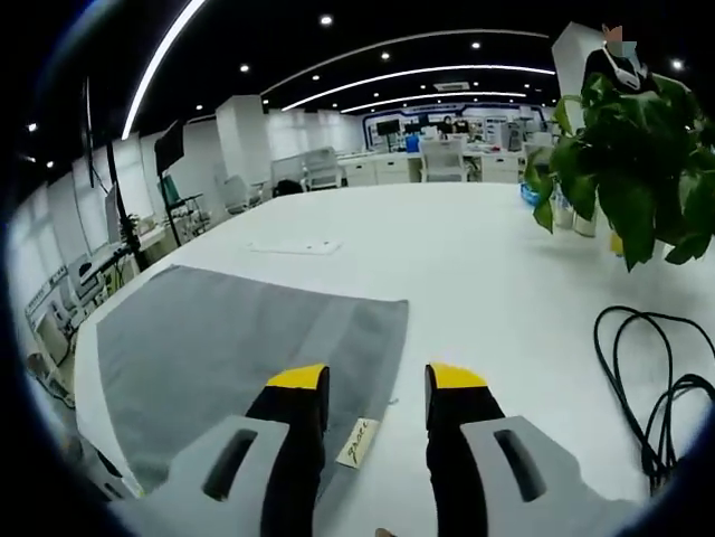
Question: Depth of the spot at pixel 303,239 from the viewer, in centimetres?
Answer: About 50 centimetres from the camera.

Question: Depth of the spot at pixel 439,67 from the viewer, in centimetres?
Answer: About 347 centimetres from the camera.

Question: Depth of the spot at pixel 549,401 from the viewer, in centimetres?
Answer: About 12 centimetres from the camera.

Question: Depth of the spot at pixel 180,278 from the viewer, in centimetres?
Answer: About 44 centimetres from the camera.

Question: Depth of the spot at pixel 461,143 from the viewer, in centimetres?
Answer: About 220 centimetres from the camera.

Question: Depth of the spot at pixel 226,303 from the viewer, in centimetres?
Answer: About 31 centimetres from the camera.

